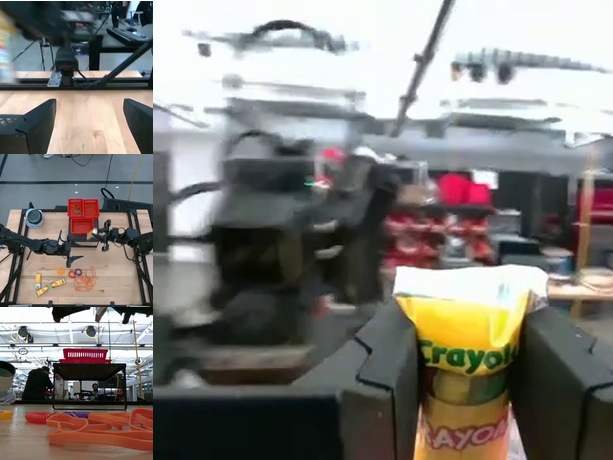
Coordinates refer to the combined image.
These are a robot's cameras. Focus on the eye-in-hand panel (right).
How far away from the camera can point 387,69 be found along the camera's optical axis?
157.21 inches

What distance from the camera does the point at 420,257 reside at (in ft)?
7.590

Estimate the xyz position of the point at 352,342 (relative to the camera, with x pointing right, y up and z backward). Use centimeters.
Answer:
(-0.5, -2.0, -7.3)

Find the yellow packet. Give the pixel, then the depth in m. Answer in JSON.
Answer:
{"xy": [465, 358], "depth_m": 0.082}

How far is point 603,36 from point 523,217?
2.013 metres

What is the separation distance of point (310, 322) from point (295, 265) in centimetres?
3.4

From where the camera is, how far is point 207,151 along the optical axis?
15.261 ft

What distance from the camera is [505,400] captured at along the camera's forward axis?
86 mm

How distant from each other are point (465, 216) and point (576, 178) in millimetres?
2987

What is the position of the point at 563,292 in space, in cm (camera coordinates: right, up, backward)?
(101.9, -34.9, -225.2)

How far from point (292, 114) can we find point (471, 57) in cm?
202.1

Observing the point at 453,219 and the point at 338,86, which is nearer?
the point at 453,219

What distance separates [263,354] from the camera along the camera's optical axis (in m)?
0.232

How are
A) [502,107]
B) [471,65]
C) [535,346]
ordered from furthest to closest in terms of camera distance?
[502,107] > [471,65] > [535,346]

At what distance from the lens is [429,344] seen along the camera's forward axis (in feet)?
0.274

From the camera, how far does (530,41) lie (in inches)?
143.35

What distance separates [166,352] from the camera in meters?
0.227

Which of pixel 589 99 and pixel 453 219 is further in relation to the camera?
pixel 589 99
